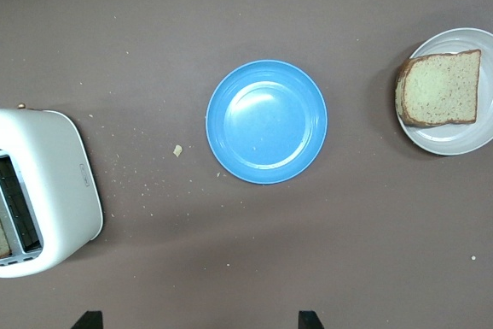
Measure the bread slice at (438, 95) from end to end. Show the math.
Actual size ≈ 10.9 cm
Edges: (438, 54), (438, 125)
Apparent size = 125 − 54 = 71 px
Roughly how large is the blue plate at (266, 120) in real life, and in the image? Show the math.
Actual size ≈ 19.8 cm
Edges: (223, 165), (309, 78)
Apparent size = √((309 − 223)² + (165 − 78)²) = 122 px
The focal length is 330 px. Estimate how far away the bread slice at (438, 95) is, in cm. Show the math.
Distance from the camera = focal length × actual size ÷ apparent size = 330 × 10.9 ÷ 71 = 50.7 cm
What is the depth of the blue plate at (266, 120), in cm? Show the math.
Distance from the camera = focal length × actual size ÷ apparent size = 330 × 19.8 ÷ 122 = 53.6 cm
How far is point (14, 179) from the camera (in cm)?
45.0
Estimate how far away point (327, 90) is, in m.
0.554
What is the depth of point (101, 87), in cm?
55.2
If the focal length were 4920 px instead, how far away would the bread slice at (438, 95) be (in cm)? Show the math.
Distance from the camera = focal length × actual size ÷ apparent size = 4920 × 10.9 ÷ 71 = 755.3 cm
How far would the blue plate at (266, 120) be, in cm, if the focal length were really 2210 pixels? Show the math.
Distance from the camera = focal length × actual size ÷ apparent size = 2210 × 19.8 ÷ 122 = 358.7 cm
